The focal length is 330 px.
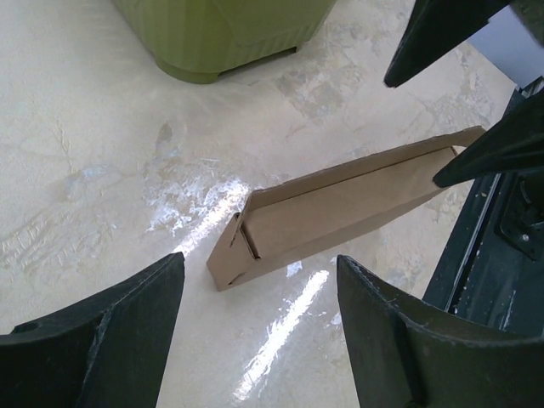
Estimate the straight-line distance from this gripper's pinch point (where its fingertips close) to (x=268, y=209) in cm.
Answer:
5.5

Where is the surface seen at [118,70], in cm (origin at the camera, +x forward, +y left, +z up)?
(35.2, 17.0, 14.6)

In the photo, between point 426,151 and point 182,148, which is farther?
point 182,148

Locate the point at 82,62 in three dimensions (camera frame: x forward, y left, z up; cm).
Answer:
(34.3, 20.4, 15.1)

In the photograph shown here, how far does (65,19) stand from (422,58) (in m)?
0.368

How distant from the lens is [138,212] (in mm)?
306

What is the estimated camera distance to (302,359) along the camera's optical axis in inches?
12.02

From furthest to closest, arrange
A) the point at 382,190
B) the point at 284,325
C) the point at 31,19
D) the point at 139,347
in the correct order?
1. the point at 31,19
2. the point at 284,325
3. the point at 382,190
4. the point at 139,347

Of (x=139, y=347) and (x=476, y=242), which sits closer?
(x=139, y=347)

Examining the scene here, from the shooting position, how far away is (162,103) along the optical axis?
1.164 feet

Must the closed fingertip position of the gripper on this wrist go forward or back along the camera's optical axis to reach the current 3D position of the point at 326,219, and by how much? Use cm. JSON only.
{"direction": "forward", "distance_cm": 6.3}

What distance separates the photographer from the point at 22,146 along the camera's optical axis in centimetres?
29.5

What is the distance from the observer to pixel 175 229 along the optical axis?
0.312 m

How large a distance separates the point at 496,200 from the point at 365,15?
348mm

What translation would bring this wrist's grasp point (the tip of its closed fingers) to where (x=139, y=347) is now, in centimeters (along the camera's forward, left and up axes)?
(-4.9, 3.3, -1.8)

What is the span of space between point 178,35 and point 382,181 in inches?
9.07

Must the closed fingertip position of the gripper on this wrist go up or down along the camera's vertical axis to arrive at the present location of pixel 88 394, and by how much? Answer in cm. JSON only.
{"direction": "down", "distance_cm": 1.7}

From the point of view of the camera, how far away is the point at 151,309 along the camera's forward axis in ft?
0.354

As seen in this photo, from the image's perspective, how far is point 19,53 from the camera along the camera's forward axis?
32.5cm

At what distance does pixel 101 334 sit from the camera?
77mm

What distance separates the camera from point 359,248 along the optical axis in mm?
368

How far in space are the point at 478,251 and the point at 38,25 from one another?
0.569 meters

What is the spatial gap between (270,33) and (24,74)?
0.812 ft

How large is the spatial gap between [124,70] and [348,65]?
11.64 inches

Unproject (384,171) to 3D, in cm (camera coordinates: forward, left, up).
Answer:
(23.7, -7.7, 2.5)

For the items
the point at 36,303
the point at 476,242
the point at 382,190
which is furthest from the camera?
the point at 476,242

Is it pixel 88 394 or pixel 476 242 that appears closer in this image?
pixel 88 394
